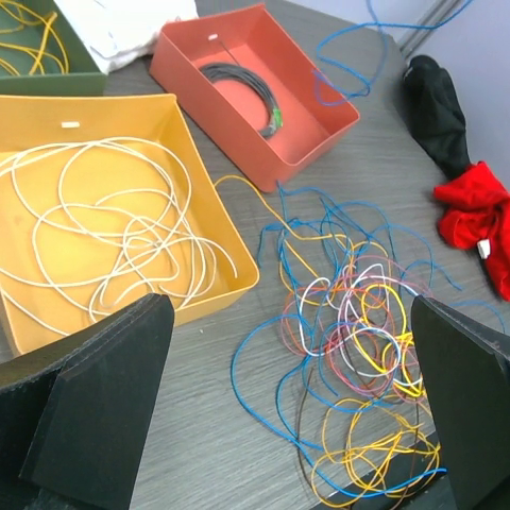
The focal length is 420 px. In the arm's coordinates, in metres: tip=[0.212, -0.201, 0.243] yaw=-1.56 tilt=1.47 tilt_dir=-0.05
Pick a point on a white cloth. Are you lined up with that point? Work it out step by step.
White cloth: pixel (119, 31)
Spot straight below the gripper: (138, 421)
Offset right in the image ≈ -0.103 m
Offset up in the image ≈ 0.353 m
Image right, in the arm's axes = (cos(yaw), sin(yaw)) = (cos(-1.56), sin(-1.56)) = (0.011, -1.000)
Image up, in the arm's axes = (-sin(yaw), cos(yaw)) = (1.000, 0.011)
Move = offset right * image right + offset up * image up = -0.103 * (0.011, -1.000) + 0.353 * (1.000, 0.011) = (0.352, 0.107) m
Target = tip + move = (0.212, -0.201) + (0.352, 0.107) = (0.564, -0.094) m
Distance to move = sqrt(0.352^2 + 0.107^2) = 0.368 m
Lined up (within 0.02 m)? 0.368 >= 0.02, so no
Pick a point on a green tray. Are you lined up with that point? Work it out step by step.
Green tray: pixel (83, 80)
Spot straight below the gripper: (138, 421)
Offset right in the image ≈ -0.110 m
Offset up in the image ≈ 0.245 m
Image right, in the arm's axes = (cos(yaw), sin(yaw)) = (cos(-1.56), sin(-1.56)) = (0.011, -1.000)
Image up, in the arm's axes = (-sin(yaw), cos(yaw)) = (1.000, 0.011)
Move = offset right * image right + offset up * image up = -0.110 * (0.011, -1.000) + 0.245 * (1.000, 0.011) = (0.244, 0.113) m
Target = tip + move = (0.212, -0.201) + (0.244, 0.113) = (0.456, -0.088) m
Distance to move = sqrt(0.244^2 + 0.113^2) = 0.269 m
Lined up (within 0.02 m)? 0.269 >= 0.02, so no
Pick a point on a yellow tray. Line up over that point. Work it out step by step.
Yellow tray: pixel (3, 126)
Spot straight below the gripper: (138, 421)
Offset right in the image ≈ -0.151 m
Offset up in the image ≈ 0.194 m
Image right, in the arm's axes = (cos(yaw), sin(yaw)) = (cos(-1.56), sin(-1.56)) = (0.011, -1.000)
Image up, in the arm's axes = (-sin(yaw), cos(yaw)) = (1.000, 0.011)
Move = offset right * image right + offset up * image up = -0.151 * (0.011, -1.000) + 0.194 * (1.000, 0.011) = (0.192, 0.153) m
Target = tip + move = (0.212, -0.201) + (0.192, 0.153) = (0.404, -0.048) m
Distance to move = sqrt(0.192^2 + 0.153^2) = 0.246 m
Lined up before moving (within 0.02 m)? 0.246 >= 0.02, so no
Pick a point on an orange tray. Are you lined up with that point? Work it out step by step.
Orange tray: pixel (227, 111)
Spot straight below the gripper: (138, 421)
Offset right in the image ≈ 0.017 m
Offset up in the image ≈ 0.300 m
Image right, in the arm's axes = (cos(yaw), sin(yaw)) = (cos(-1.56), sin(-1.56)) = (0.011, -1.000)
Image up, in the arm's axes = (-sin(yaw), cos(yaw)) = (1.000, 0.011)
Move = offset right * image right + offset up * image up = 0.017 * (0.011, -1.000) + 0.300 * (1.000, 0.011) = (0.300, -0.014) m
Target = tip + move = (0.212, -0.201) + (0.300, -0.014) = (0.512, -0.215) m
Distance to move = sqrt(0.300^2 + (-0.014)^2) = 0.300 m
Lined up (within 0.02 m)? 0.300 >= 0.02, so no
